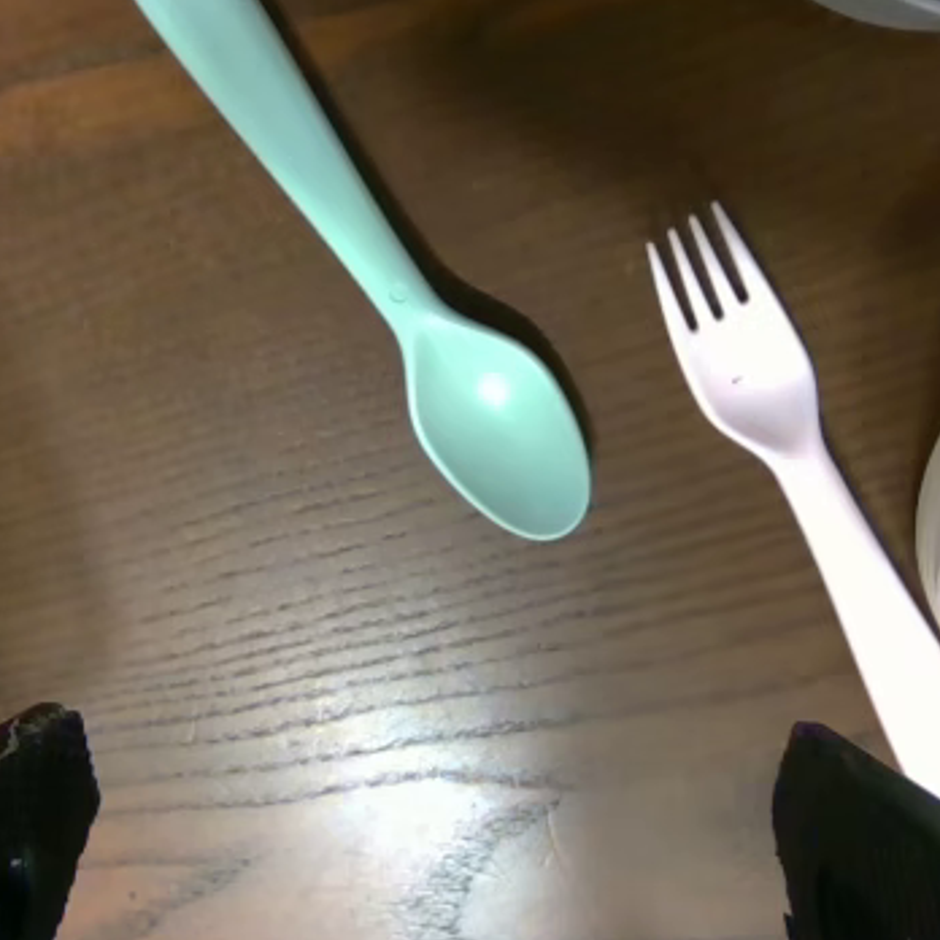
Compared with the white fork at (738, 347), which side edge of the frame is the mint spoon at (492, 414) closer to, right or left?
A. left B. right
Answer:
A. left
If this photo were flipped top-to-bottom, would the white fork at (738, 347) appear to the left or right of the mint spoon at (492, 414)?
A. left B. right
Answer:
B. right
